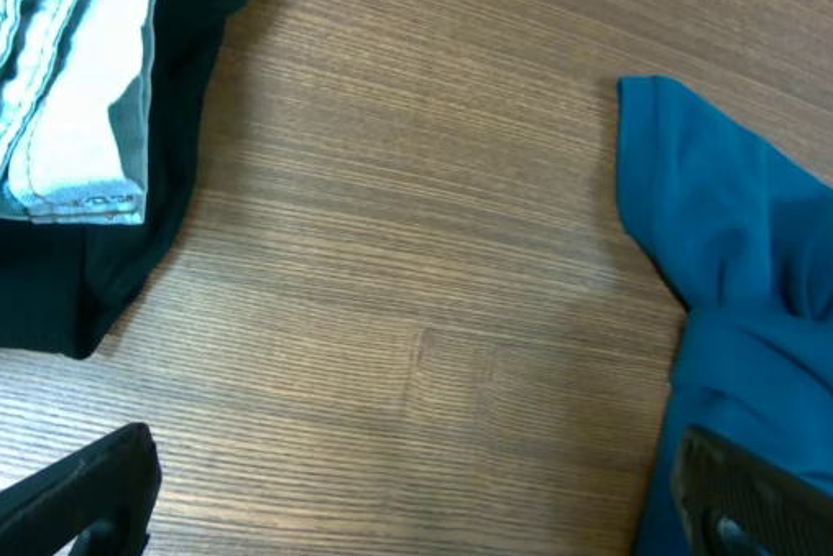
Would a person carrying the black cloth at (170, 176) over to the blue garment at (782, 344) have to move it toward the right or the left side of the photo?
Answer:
Right
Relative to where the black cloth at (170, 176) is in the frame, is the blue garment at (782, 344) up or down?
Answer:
Down
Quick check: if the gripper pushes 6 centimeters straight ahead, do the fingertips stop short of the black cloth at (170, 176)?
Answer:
Yes
